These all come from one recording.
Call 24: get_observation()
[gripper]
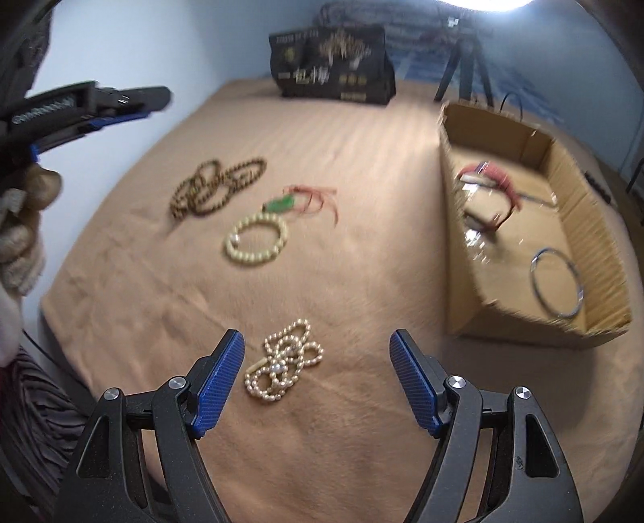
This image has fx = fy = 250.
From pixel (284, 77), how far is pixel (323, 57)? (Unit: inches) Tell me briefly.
Around 3.7 in, point to point.
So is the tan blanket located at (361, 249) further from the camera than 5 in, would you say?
yes
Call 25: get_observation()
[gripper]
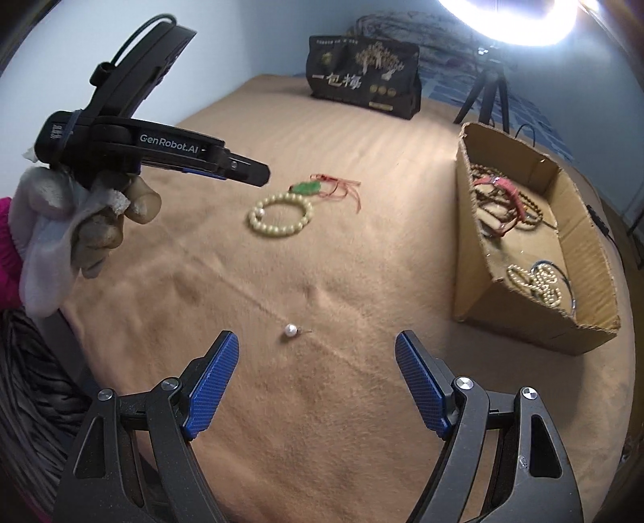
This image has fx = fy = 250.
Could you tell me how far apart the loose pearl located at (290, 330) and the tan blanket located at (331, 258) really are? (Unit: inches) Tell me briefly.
Somewhere around 2.7 in.
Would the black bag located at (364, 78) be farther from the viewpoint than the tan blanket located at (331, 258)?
yes
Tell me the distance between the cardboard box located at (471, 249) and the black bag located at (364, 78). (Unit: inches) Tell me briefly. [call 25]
Just about 15.6 in.
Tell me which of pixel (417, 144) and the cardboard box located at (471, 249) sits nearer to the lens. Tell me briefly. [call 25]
The cardboard box located at (471, 249) is nearer the lens.
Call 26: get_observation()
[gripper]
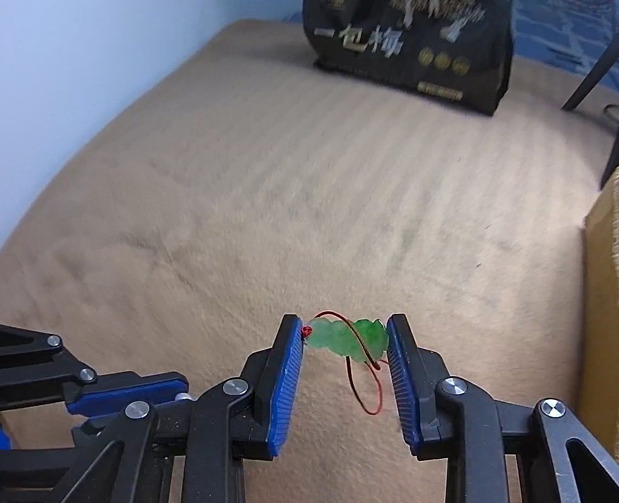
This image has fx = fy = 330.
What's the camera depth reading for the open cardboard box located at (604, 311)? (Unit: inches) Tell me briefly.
Looks like 4.6 in.
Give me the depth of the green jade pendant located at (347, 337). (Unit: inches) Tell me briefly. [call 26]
4.6 in.
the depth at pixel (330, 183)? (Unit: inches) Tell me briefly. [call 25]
Roughly 10.1 in from the viewpoint.
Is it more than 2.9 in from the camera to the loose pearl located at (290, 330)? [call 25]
yes
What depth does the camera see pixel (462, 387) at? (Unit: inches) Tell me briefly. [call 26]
Roughly 2.8 in from the viewpoint.
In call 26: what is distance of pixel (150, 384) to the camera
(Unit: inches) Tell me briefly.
Close to 4.9 in.
